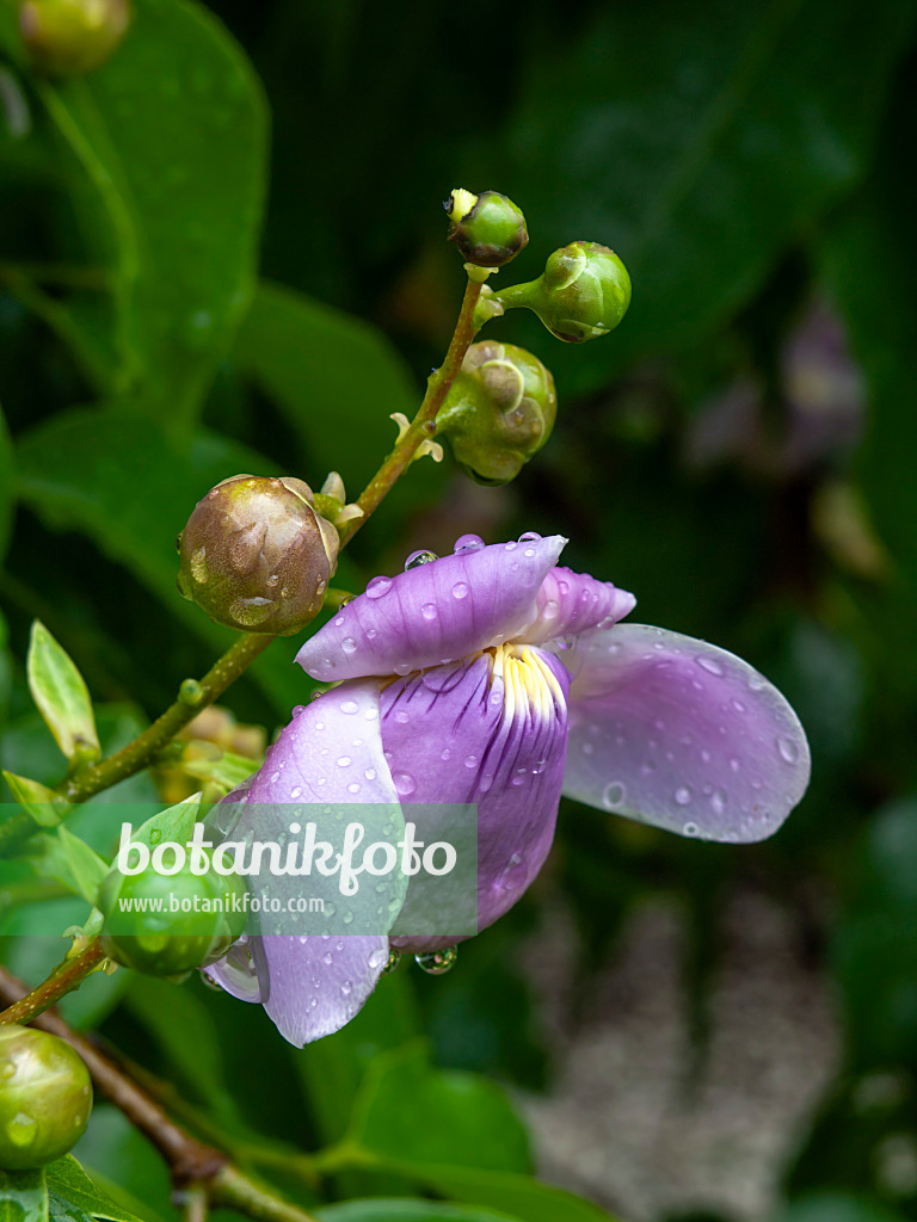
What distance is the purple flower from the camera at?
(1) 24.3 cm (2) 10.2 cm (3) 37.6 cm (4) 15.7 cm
(4)

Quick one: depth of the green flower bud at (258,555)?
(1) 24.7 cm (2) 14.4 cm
(2)

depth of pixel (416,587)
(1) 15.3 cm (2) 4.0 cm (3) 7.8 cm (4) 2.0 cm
(1)

